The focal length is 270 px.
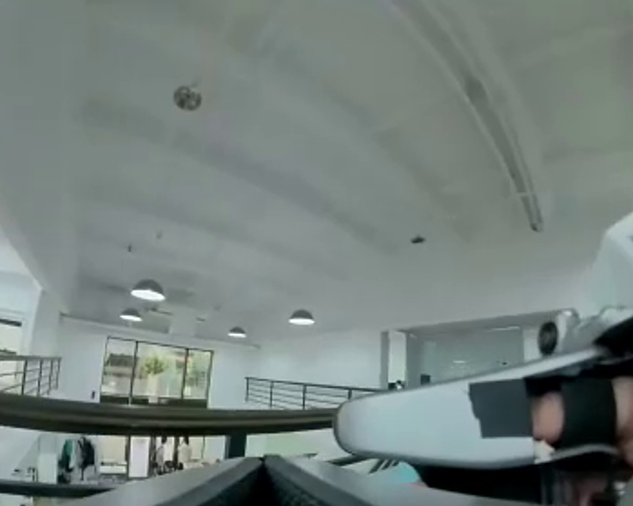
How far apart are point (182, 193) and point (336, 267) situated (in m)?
3.46

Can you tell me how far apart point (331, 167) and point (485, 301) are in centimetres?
313.6

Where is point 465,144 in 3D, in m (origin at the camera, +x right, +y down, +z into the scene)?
(1.628, -1.235, 2.972)

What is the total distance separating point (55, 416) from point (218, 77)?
274.8cm

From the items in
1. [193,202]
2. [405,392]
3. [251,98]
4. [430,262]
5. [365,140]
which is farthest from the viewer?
[430,262]

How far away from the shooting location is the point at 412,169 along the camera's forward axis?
134.91 inches

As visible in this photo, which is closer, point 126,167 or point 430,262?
point 126,167

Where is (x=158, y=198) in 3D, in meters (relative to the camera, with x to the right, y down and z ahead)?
(-2.280, -0.913, 3.735)

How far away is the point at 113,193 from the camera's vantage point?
345.4cm

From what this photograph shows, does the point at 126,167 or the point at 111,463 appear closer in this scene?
the point at 126,167

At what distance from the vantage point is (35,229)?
2062 millimetres

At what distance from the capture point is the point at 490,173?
331.1 cm

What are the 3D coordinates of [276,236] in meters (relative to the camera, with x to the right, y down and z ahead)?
(-0.702, -0.305, 4.954)

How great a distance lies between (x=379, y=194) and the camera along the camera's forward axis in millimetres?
3902

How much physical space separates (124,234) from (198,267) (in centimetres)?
173.2

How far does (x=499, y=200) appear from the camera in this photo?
375.7cm

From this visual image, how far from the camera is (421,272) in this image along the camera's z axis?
5.04 m

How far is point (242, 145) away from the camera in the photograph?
3058mm

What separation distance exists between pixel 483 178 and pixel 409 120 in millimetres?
1369

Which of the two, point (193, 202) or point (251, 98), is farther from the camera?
point (193, 202)

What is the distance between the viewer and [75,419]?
39.1 centimetres

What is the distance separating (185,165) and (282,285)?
395.4 cm

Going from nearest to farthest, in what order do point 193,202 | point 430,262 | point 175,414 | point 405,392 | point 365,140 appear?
point 405,392 → point 175,414 → point 365,140 → point 193,202 → point 430,262
